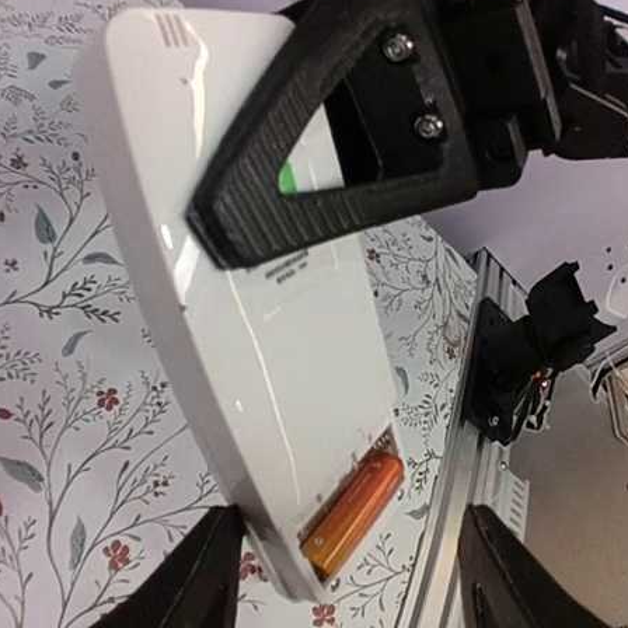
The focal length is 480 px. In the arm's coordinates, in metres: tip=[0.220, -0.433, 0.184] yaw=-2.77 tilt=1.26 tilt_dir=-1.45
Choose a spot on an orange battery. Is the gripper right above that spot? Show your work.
Orange battery: at (376, 481)
Going straight down, the gripper lands at: (313, 541)
Error right in the picture ~ 0.018 m
Error up in the picture ~ 0.019 m
Picture right, in the arm's axes = (cos(yaw), sin(yaw)) = (cos(-2.77), sin(-2.77)) = (-0.932, -0.363)
Picture up, in the arm's axes = (-sin(yaw), cos(yaw)) = (0.363, -0.932)
Move = error right * picture right + error up * picture up = 0.018 * (-0.932, -0.363) + 0.019 * (0.363, -0.932) = (-0.010, -0.024) m
New position = tip + move = (0.220, -0.433) + (-0.010, -0.024) = (0.210, -0.457) m
Distance to move = sqrt((-0.010)**2 + (-0.024)**2) = 0.026 m
Lined up (within 0.02 m)? 0.026 >= 0.02, so no
